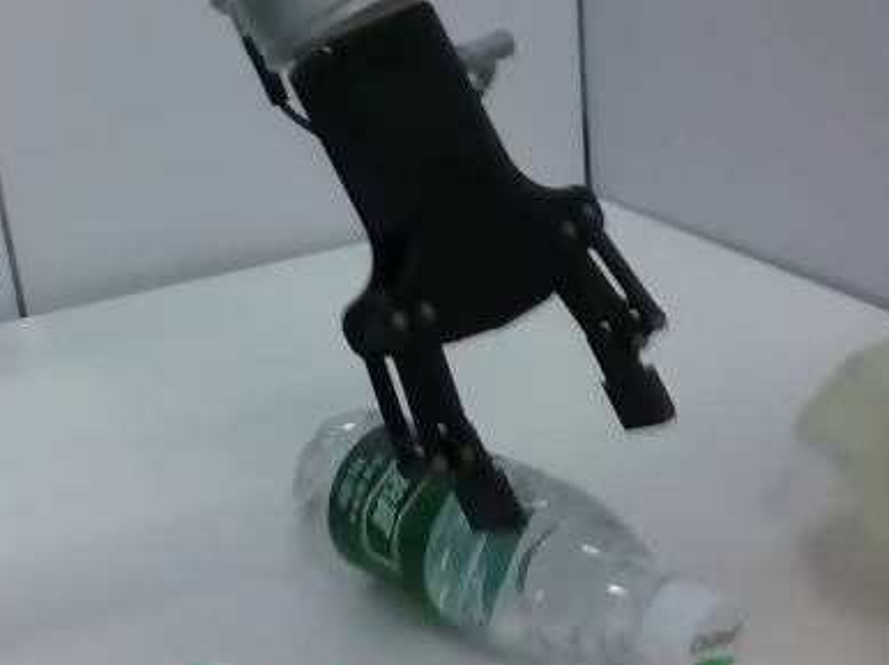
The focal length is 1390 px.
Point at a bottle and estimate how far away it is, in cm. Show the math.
Location: (521, 555)
Edges: (474, 643), (556, 478)
Apparent size = √((556 − 474)² + (643 − 478)²) = 184 px
Real size ≈ 6.2 cm
Distance from the camera = focal length × real size ÷ apparent size = 1390 × 6.2 ÷ 184 = 46.8 cm
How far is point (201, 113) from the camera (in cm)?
89.3
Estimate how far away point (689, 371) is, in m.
0.694
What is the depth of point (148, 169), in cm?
89.7
